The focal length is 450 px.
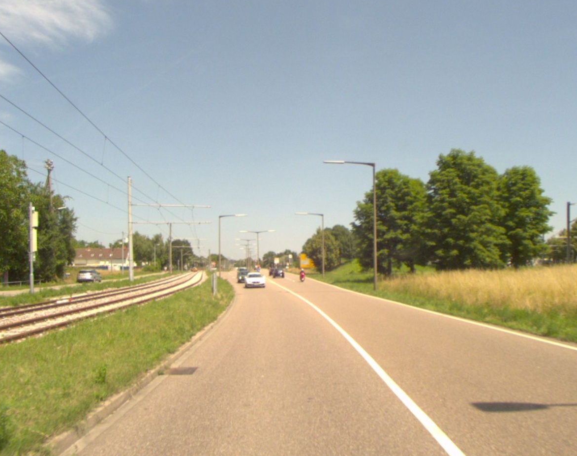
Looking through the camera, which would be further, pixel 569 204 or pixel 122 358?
pixel 569 204

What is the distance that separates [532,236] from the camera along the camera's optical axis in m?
37.7

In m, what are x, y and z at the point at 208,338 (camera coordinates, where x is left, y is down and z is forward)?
(2.08, 2.90, 11.47)

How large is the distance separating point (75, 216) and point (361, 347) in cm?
4231

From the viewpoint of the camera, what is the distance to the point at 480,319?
43.3 feet

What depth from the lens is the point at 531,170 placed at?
4001 cm

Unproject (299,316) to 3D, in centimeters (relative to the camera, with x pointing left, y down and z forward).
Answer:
(-45, 347, 1725)

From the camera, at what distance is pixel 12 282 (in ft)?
136

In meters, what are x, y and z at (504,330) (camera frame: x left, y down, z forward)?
(-5.67, 2.70, 11.51)

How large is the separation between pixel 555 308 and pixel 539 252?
29.2m

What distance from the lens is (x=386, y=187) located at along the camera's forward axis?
42337 mm

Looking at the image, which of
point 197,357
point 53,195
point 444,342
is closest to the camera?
point 197,357

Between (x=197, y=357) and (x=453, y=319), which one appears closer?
(x=197, y=357)

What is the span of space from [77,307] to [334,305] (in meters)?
11.7

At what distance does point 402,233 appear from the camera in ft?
133

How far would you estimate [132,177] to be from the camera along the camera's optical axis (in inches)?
1698

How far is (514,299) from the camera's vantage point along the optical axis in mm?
14686

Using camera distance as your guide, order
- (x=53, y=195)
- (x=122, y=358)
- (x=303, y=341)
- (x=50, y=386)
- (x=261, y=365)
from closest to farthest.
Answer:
(x=50, y=386) < (x=122, y=358) < (x=261, y=365) < (x=303, y=341) < (x=53, y=195)

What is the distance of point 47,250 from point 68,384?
40.6m

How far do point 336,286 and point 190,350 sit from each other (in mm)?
35275

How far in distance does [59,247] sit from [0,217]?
23.5ft

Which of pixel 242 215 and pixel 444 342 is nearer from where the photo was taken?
pixel 444 342

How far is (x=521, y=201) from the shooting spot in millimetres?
38614
